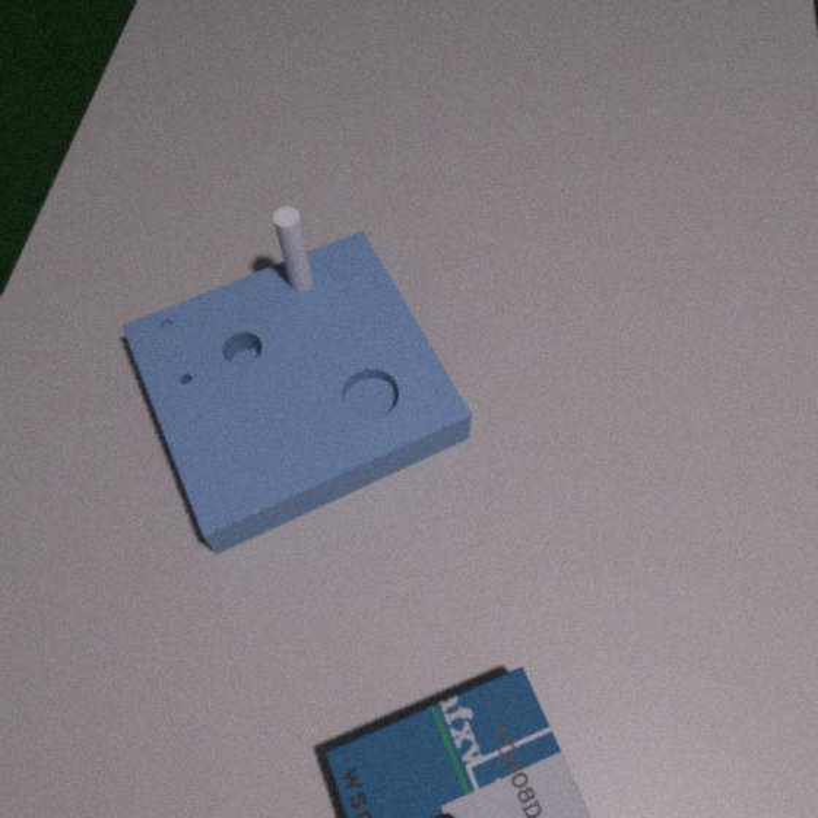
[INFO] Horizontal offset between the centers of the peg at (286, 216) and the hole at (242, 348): 2 in
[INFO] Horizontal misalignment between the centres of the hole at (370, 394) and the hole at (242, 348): 3 in
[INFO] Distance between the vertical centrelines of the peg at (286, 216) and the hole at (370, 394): 3 in
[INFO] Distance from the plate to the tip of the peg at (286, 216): 2 in
